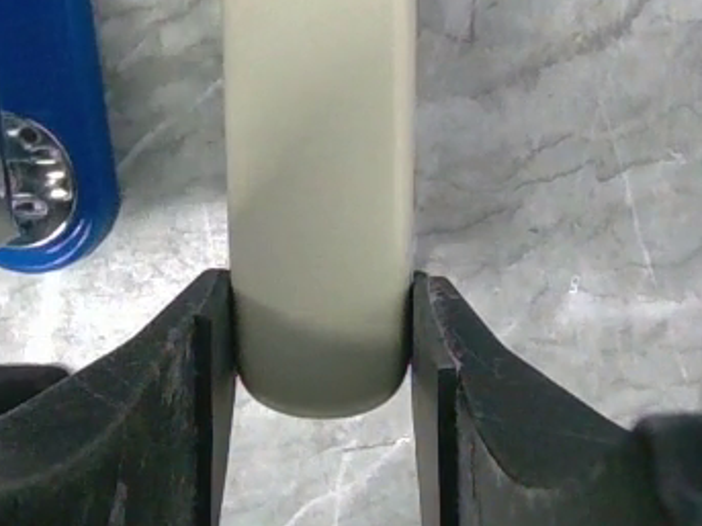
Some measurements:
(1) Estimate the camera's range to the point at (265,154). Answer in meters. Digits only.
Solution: 0.128
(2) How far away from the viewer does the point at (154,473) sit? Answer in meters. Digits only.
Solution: 0.095
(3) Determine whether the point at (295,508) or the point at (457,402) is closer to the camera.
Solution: point at (457,402)
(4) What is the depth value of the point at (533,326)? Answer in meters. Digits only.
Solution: 0.181
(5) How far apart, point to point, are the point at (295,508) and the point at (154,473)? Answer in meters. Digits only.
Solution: 0.118
